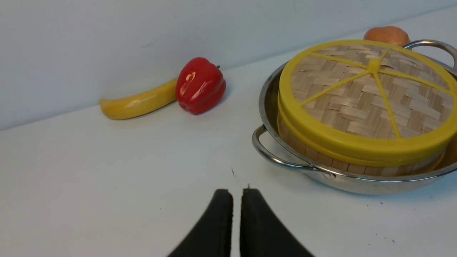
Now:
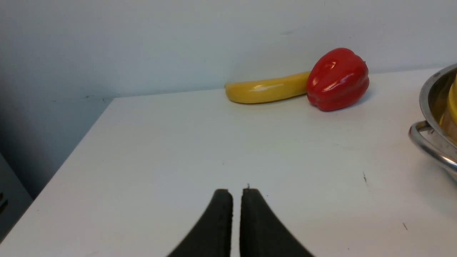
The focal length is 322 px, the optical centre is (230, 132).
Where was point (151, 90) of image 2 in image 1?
[21, 119]
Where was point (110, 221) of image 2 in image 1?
out of view
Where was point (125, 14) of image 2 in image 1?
out of view
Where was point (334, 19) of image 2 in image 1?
[187, 28]
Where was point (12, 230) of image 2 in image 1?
out of view
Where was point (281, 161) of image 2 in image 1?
[166, 172]
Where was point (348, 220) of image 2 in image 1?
hidden
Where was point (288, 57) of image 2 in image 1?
[155, 65]
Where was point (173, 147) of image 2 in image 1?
[63, 183]
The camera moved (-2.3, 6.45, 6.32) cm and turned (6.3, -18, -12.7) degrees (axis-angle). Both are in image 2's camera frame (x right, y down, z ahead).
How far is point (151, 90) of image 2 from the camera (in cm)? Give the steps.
Same point in image 1: (21, 119)
Lens distortion: small
Corrected for the turn = (21, 119) rotated by (-6.3, 18, 12.7) degrees = (147, 125)
Parallax in y = 125 − 90 = 35 px
Pixels from centre = 125 − 132 = -7 px
Depth = (focal length × move down − pixels from centre × move ahead) ÷ parallax = (322 × 6.45 − (-7) × 6.32) ÷ 35 = (2076.9 − (-44.24)) ÷ 35 = 2121.14 ÷ 35 = 60.6 cm
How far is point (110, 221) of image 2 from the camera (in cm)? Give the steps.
Same point in image 1: out of view, so can't triangulate
Depth ≈ 32.6 cm
